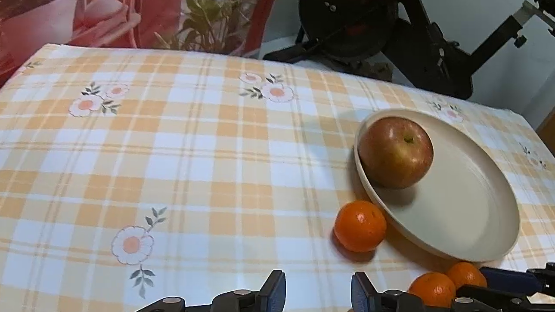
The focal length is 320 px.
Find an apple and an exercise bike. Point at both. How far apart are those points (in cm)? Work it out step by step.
Apple: at (395, 152), depth ≈ 25.0 cm
Exercise bike: at (410, 10), depth ≈ 104.0 cm
Gap in the image plane ≈ 75.8 cm
Depth gap = 104.0 − 25.0 = 79.0 cm
Straight-line distance = √(gap in the image plane² + depth gap²) = √(75.8² + 79.0²) = 109.5 cm
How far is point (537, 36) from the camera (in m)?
0.98
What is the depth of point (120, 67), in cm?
30.7
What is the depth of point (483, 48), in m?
0.95
